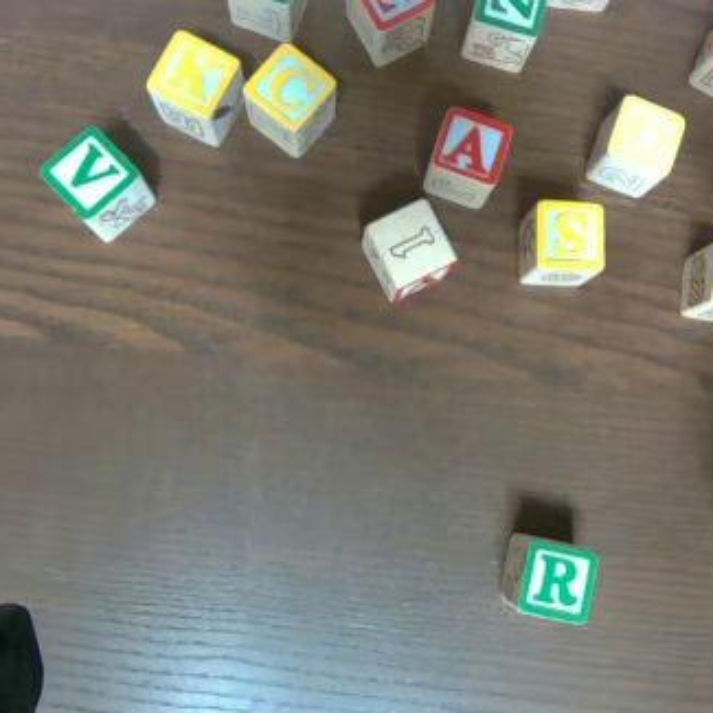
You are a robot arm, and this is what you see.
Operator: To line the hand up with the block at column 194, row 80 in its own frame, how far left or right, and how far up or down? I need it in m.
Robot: left 0.079 m, up 0.060 m
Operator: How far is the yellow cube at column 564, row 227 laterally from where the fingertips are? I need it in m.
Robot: right 0.078 m
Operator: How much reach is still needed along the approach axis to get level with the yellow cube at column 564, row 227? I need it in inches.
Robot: 9.3 in
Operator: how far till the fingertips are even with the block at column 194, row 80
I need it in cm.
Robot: 25.5 cm
